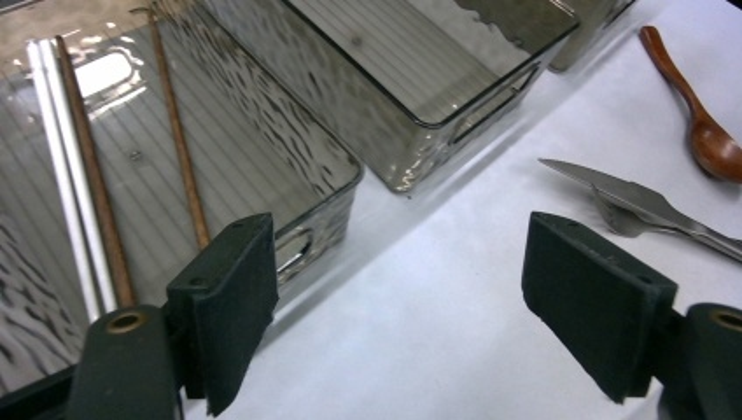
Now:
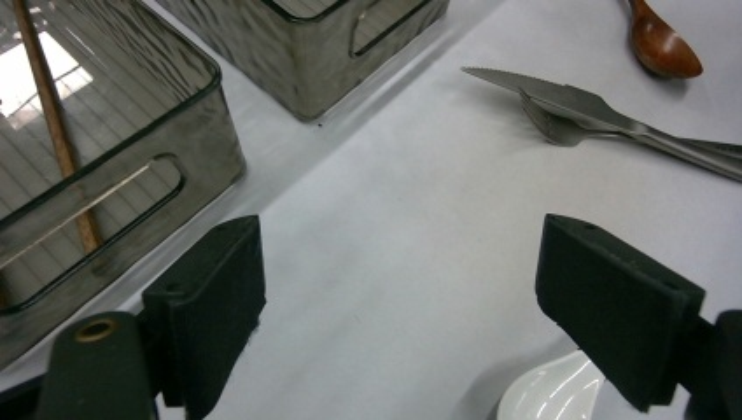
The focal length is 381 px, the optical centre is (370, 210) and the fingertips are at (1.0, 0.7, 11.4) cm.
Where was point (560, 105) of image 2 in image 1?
[625, 200]
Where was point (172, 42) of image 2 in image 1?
[317, 132]
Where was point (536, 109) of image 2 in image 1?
[602, 201]
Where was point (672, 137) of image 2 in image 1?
[728, 238]
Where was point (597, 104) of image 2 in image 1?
[659, 202]
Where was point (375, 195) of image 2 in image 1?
[456, 267]
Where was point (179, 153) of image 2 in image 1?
[315, 228]
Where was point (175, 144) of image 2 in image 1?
[316, 223]
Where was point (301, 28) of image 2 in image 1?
[425, 130]
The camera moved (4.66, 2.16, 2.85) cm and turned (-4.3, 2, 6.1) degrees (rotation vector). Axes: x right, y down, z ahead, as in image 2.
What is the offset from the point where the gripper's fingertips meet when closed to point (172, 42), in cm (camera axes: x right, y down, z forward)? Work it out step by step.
Match in image 1: (317, 132)
Lens distortion: small
Corrected for the turn = (317, 132) rotated by (4.3, -2, -6.1) degrees = (293, 108)
Shift in x = 293 - 172 = 121 px
Pixels from centre = 293 - 370 = -77 px
Depth = (focal length * move right - pixels from centre * move ahead) / shift = (381 * 4.66 - (-77) * 2.85) / 121 = (1775.46 - (-219.45)) / 121 = 1994.91 / 121 = 16.5 cm
Right of the camera = (x - centre x) * depth / focal length = (172 - 370) * 16.5 / 381 = -8.6 cm
Down from the camera = (y - centre y) * depth / focal length = (42 - 210) * 16.5 / 381 = -7.3 cm
Offset = (right, down, depth) - fingertips = (-8.6, -7.3, 16.5) - (1.0, 0.7, 11.4) = (-9.6, -8.0, 5.1) cm
Would closing now pinch that exact spot? no
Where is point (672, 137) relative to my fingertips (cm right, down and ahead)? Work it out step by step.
Match in image 1: (728, 238)
Lens distortion: small
Corrected for the turn = (728, 238) rotated by (4.3, -2, -6.1) degrees = (704, 173)
Shift in y = 173 - 137 = 36 px
Pixels from centre = 173 - 210 = -37 px
Depth = (focal length * move down - pixels from centre * move ahead) / shift = (381 * 2.16 - (-37) * 2.85) / 36 = (822.96 - (-105.45)) / 36 = 928.41 / 36 = 25.8 cm
Right of the camera ≈ 20.7 cm
Down from the camera ≈ -5.0 cm
Offset = (right, down, depth) - fingertips = (20.7, -5.0, 25.8) - (1.0, 0.7, 11.4) = (19.7, -5.7, 14.4) cm
Would closing now pinch that exact spot? no
